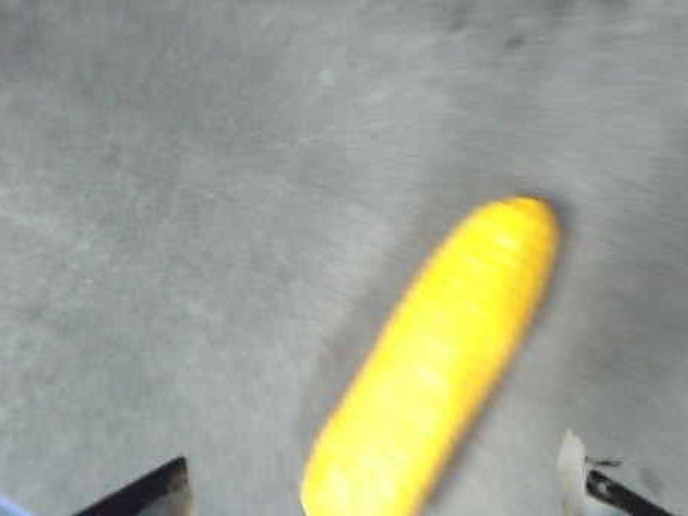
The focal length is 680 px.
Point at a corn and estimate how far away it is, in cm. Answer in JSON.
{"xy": [434, 376], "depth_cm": 22.4}
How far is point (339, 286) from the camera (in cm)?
26.5
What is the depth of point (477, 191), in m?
0.26
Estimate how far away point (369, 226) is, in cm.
26.4
